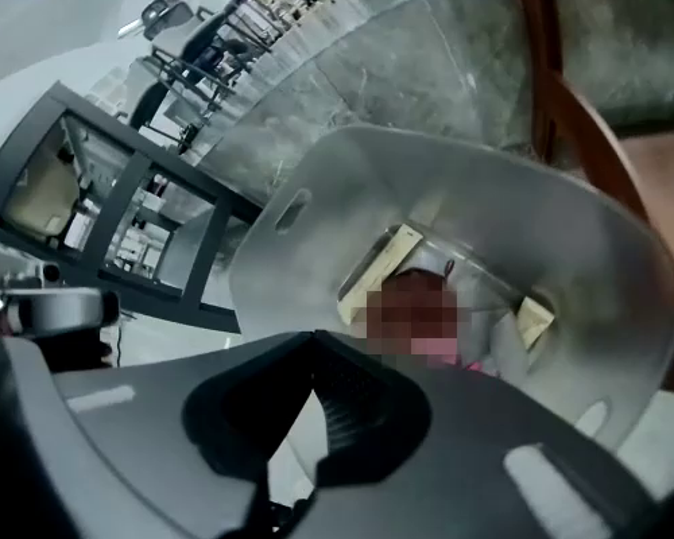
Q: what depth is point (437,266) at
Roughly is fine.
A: approximately 341 millimetres
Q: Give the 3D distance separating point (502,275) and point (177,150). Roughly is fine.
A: approximately 2532 millimetres
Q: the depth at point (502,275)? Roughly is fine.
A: approximately 273 millimetres
